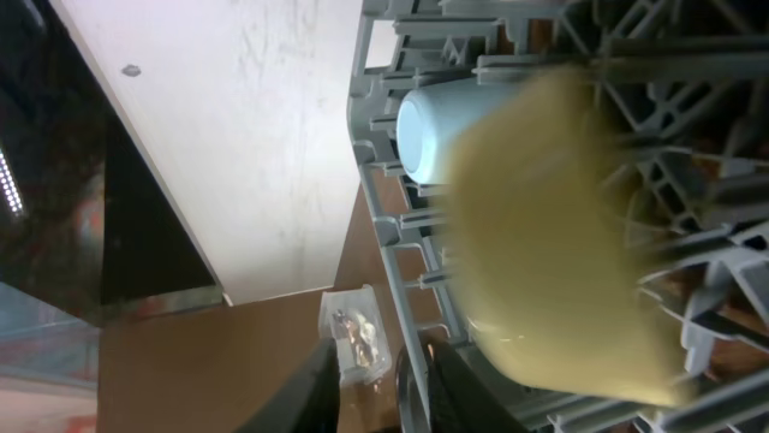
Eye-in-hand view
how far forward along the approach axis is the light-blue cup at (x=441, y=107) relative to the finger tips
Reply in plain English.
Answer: Along the gripper's pointing direction, the light-blue cup at (x=441, y=107) lies ahead of the fingertips by 157 millimetres.
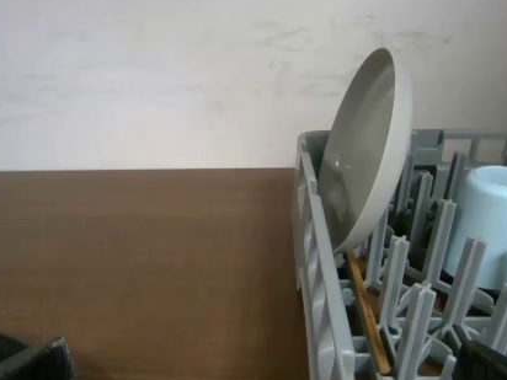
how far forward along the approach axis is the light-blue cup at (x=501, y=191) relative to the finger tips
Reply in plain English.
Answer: Along the gripper's pointing direction, the light-blue cup at (x=501, y=191) lies ahead of the fingertips by 210 millimetres.
